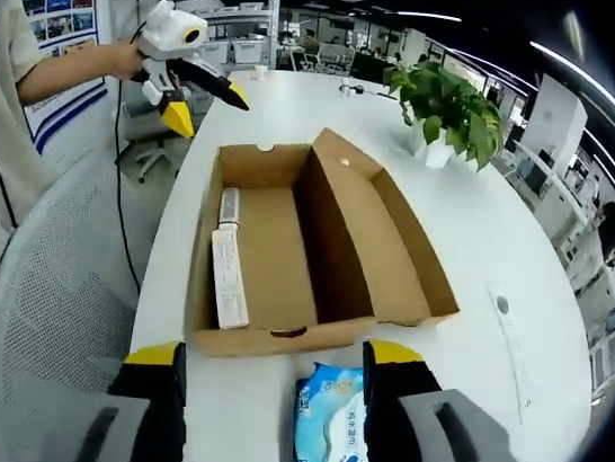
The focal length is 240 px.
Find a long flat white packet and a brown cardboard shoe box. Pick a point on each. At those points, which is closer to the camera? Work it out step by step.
Long flat white packet: pixel (228, 273), depth ≈ 23.3 cm
Brown cardboard shoe box: pixel (295, 245), depth ≈ 34.0 cm
Compare the depths: 23.3 < 34.0
Closer: long flat white packet
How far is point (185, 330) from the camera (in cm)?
25.3
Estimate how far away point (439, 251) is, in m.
0.346
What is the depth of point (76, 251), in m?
0.219
